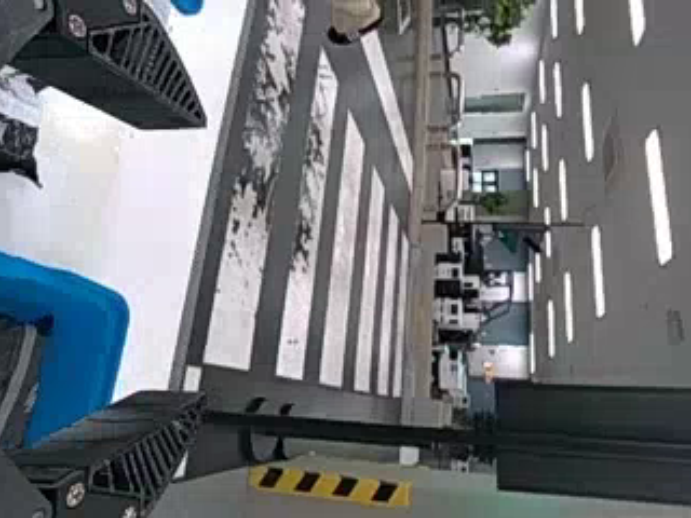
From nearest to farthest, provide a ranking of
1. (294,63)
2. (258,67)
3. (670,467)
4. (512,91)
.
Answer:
(670,467) < (258,67) < (294,63) < (512,91)

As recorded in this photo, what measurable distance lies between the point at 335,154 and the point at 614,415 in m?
2.733

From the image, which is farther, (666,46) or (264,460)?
(666,46)

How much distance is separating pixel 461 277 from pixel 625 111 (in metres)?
4.884

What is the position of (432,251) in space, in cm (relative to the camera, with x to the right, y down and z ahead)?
(139.9, -12.2, 738.6)

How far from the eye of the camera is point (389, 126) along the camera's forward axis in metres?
5.578

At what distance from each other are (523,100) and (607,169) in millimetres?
5144

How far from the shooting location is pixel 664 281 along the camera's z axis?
4116 mm

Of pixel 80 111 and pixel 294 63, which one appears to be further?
pixel 294 63

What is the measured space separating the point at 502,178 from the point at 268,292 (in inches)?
362.23

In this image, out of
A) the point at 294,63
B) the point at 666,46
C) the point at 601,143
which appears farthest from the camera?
the point at 601,143

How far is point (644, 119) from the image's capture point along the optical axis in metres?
4.704

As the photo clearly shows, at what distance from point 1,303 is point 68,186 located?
5.09 inches

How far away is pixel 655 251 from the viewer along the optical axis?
4338 millimetres

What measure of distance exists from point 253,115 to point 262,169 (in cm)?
27.3

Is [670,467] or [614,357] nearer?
[670,467]

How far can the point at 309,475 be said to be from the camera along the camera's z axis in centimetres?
225.3

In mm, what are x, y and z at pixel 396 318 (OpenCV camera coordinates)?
(661, 762, 6008)

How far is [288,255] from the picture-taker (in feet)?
9.226

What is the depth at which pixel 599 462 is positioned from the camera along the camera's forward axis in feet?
4.563

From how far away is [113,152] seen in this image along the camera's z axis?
508 mm

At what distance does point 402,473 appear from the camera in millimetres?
2416

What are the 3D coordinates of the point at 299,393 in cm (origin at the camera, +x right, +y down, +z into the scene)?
(-28.6, 84.9, 297.9)
